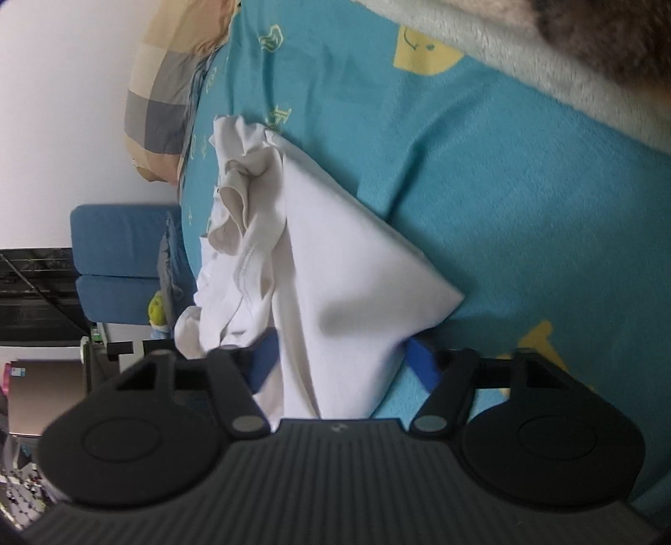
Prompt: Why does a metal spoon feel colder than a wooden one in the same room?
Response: Metal conducts heat away from your hand faster than wood does.

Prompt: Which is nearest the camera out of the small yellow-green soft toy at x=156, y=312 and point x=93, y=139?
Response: point x=93, y=139

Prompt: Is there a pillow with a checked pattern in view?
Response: Yes, a checked pillow is near the top left.

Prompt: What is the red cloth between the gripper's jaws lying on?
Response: The cloth is white, not red.

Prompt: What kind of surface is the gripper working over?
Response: It is working over a bed covered with a teal sheet that has yellow designs.

